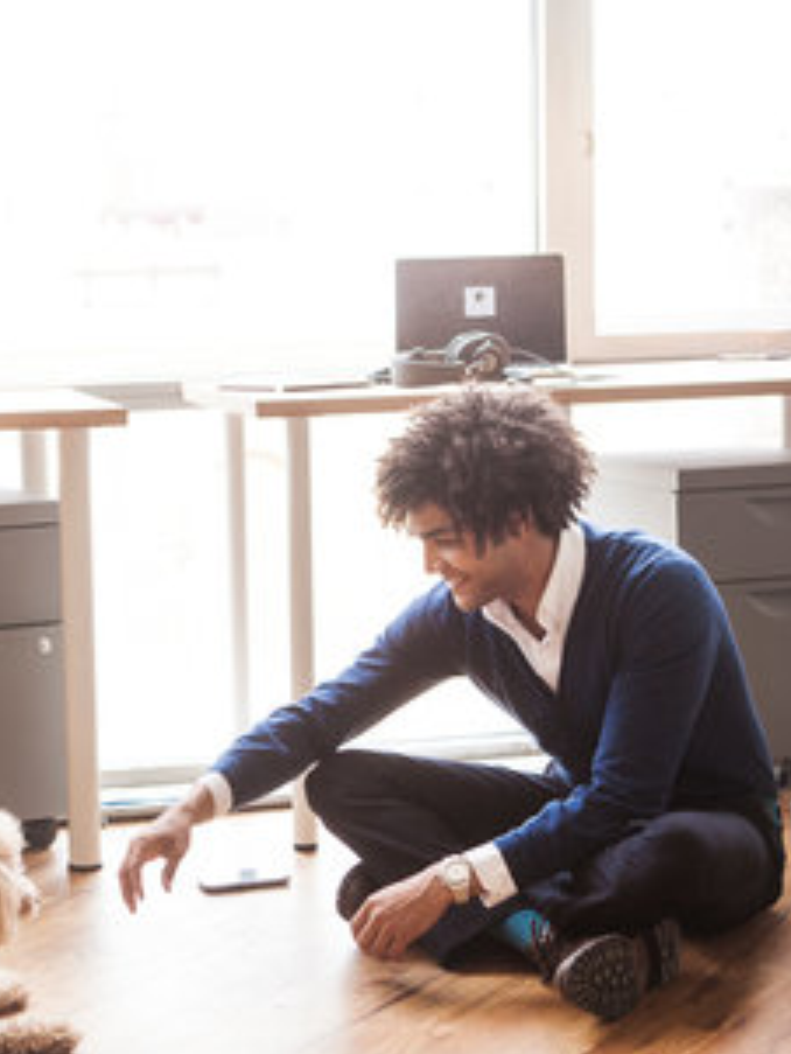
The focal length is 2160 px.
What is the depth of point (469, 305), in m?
3.94
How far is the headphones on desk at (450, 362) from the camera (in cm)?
373.0
